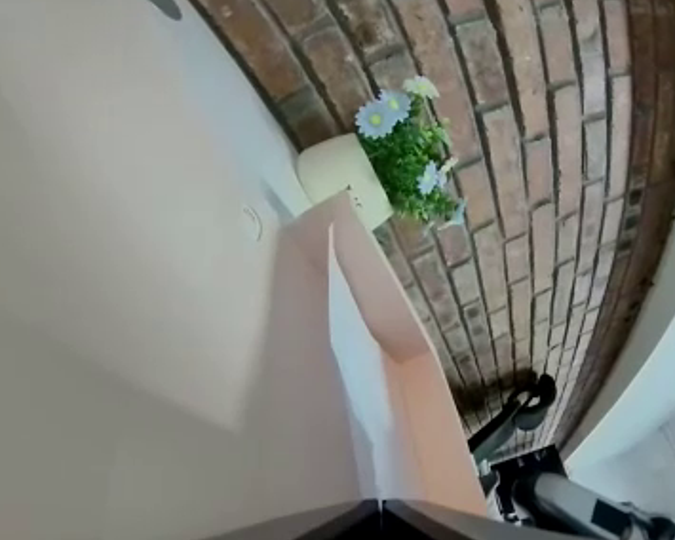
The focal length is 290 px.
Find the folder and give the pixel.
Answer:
[392, 386]

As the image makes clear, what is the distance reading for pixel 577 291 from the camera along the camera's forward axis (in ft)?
1.871

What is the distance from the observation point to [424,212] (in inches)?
13.14

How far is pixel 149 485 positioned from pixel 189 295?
67 millimetres

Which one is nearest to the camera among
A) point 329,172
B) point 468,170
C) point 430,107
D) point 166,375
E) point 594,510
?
point 166,375

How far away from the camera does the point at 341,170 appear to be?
1.046ft

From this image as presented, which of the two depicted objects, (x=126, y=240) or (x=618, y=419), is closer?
(x=126, y=240)

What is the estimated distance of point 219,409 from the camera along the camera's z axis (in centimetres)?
8.7

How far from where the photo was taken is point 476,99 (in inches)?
14.03

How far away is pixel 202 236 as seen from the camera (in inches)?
5.12

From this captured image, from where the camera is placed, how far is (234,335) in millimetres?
116

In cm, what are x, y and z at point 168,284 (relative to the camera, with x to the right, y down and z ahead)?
(-6.0, 0.3, 9.8)

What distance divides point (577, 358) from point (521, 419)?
0.976ft

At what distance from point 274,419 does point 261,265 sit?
88 millimetres

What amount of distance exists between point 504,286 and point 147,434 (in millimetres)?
640

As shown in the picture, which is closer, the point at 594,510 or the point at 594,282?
the point at 594,510

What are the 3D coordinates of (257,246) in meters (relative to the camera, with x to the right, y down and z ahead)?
(-0.047, -0.015, 0.173)

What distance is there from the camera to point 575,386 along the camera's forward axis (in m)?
0.887
